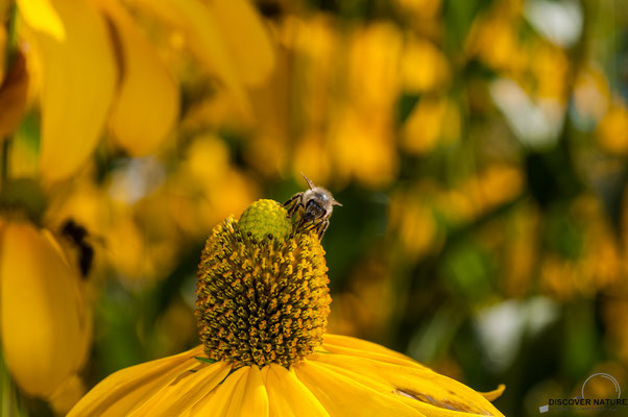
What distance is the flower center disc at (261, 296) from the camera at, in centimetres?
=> Estimated at 17.4 centimetres.
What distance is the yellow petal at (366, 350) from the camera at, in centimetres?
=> Estimated at 17.3 centimetres.
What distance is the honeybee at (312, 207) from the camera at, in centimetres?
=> Estimated at 19.8 centimetres.
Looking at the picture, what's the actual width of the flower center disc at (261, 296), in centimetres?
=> About 2.0 centimetres.
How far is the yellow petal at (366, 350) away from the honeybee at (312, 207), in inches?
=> About 1.3 inches, straight-line.
